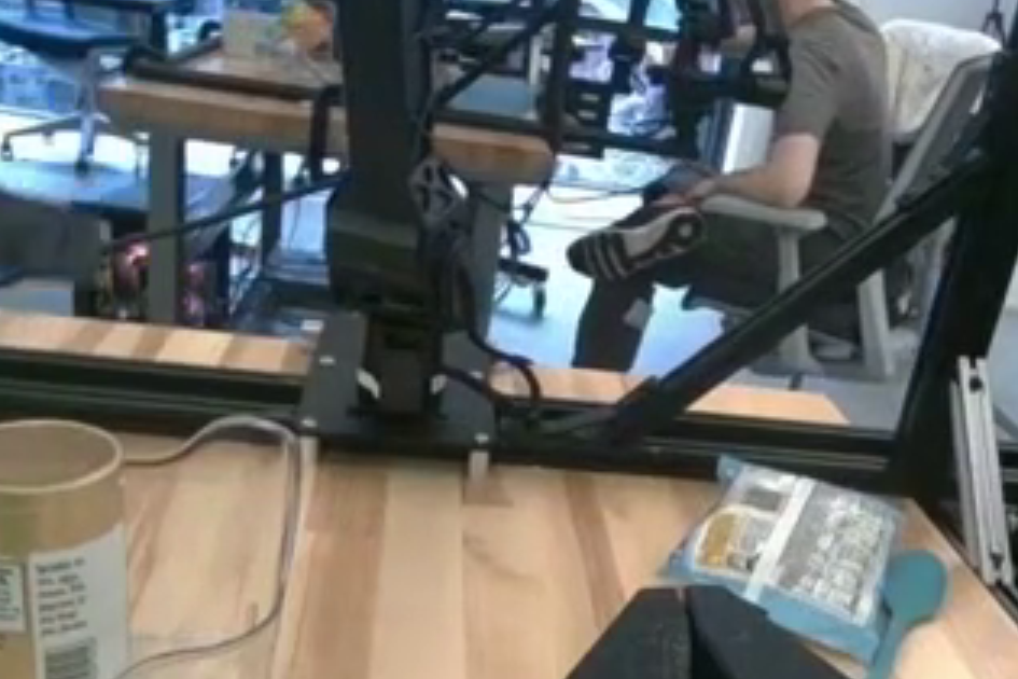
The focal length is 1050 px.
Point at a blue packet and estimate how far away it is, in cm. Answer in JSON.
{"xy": [796, 535], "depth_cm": 57.3}
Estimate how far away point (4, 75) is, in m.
3.75
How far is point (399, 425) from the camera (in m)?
0.67
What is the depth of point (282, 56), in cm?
216.2
